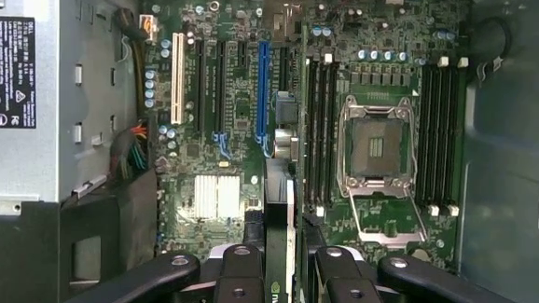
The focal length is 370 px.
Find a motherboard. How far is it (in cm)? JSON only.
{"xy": [344, 90], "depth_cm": 36.5}
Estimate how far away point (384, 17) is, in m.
0.363
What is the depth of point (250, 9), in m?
0.358
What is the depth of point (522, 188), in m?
0.290
